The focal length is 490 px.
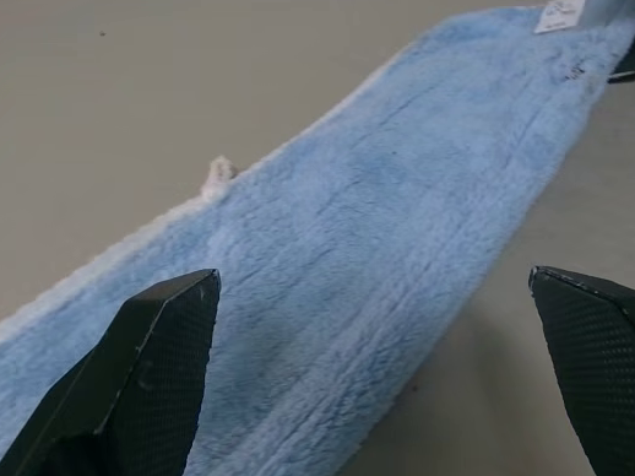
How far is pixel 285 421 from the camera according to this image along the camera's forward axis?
128mm

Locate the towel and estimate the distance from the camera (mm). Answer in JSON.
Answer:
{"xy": [403, 193], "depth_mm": 189}

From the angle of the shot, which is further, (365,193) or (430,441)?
(365,193)

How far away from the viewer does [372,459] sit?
0.12 m

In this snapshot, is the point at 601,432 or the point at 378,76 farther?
the point at 378,76

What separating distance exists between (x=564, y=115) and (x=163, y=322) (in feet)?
0.67

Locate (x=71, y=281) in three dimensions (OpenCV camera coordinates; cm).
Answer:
(-9.0, 1.6, 17.9)

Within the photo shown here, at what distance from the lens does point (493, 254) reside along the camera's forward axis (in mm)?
171

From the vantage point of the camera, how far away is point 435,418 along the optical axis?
0.13 m

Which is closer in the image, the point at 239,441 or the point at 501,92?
the point at 239,441

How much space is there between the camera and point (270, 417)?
12.8 centimetres

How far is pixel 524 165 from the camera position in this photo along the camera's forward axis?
19.7cm

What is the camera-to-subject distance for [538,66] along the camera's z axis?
9.30 inches

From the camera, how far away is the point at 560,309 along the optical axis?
3.65 inches

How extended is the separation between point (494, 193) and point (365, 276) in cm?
6.7

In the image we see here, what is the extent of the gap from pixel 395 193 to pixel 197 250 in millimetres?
78

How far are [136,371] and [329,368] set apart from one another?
0.08m

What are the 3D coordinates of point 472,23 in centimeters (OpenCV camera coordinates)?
(8.9, -12.3, 27.4)
